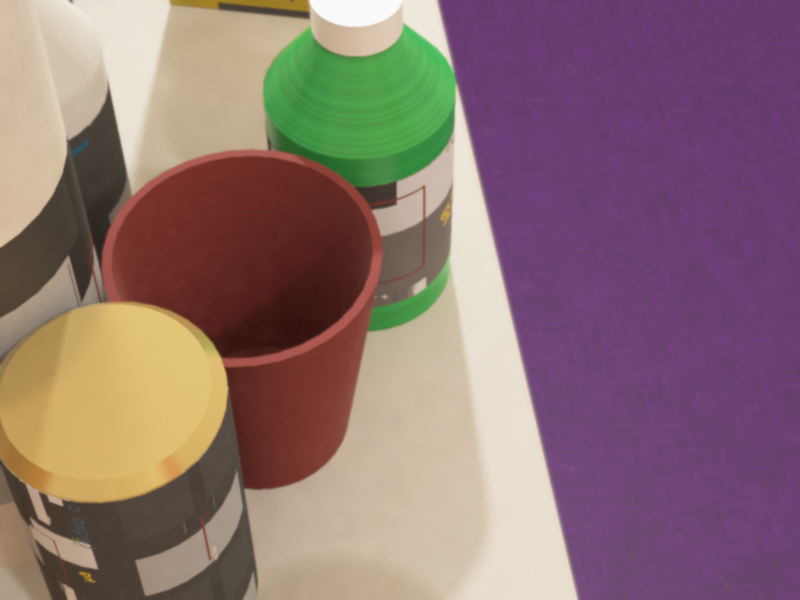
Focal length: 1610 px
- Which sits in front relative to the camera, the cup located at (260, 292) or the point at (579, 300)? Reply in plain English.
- I'd say the cup located at (260, 292).
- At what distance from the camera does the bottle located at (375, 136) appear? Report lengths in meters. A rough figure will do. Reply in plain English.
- The depth is 0.52 m.
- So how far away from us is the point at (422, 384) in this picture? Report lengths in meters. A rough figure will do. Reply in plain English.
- Around 0.59 m.
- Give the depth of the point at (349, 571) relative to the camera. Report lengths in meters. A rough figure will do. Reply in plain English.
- The camera is 0.54 m from the point at (349, 571).
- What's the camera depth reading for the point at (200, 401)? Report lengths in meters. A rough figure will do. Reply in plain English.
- It's 0.44 m away.
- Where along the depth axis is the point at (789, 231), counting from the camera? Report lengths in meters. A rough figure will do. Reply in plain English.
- I'd estimate 1.64 m.
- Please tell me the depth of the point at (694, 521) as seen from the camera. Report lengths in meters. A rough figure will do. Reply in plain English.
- About 1.44 m.
